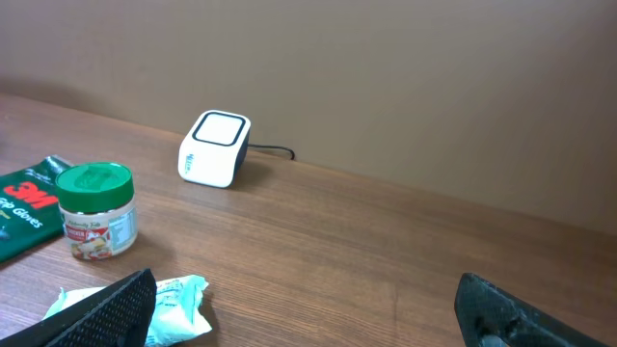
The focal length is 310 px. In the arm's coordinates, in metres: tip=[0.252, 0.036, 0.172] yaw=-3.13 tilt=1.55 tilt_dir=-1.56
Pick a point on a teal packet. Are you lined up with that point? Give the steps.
Teal packet: pixel (31, 222)
Going straight down, the gripper lands: below the image
Error right in the image ≈ -0.271 m
Error up in the image ≈ 0.204 m
Image right, in the arm's axes = (cos(yaw), sin(yaw)) = (cos(-3.13), sin(-3.13)) = (-1.000, -0.012)
Image up, in the arm's axes = (-sin(yaw), cos(yaw)) = (0.012, -1.000)
Move = error right × image right + error up × image up = -0.271 × (-1.000, -0.012) + 0.204 × (0.012, -1.000) = (0.273, -0.201) m
Target = tip + move = (0.252, 0.036) + (0.273, -0.201) = (0.525, -0.165) m
Length of the move = √(0.273² + (-0.201)²) = 0.339 m
Lined up (within 0.02 m)? 0.339 ≥ 0.02, so no
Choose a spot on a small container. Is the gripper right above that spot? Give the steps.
Small container: pixel (94, 191)
Going straight down, the gripper lands: below the image
Error right in the image ≈ -0.184 m
Error up in the image ≈ 0.183 m
Image right, in the arm's axes = (cos(yaw), sin(yaw)) = (cos(-3.13), sin(-3.13)) = (-1.000, -0.012)
Image up, in the arm's axes = (-sin(yaw), cos(yaw)) = (0.012, -1.000)
Move = error right × image right + error up × image up = -0.184 × (-1.000, -0.012) + 0.183 × (0.012, -1.000) = (0.186, -0.181) m
Target = tip + move = (0.252, 0.036) + (0.186, -0.181) = (0.438, -0.145) m
Length of the move = √(0.186² + (-0.181)²) = 0.260 m
Lined up (within 0.02 m)? 0.260 ≥ 0.02, so no
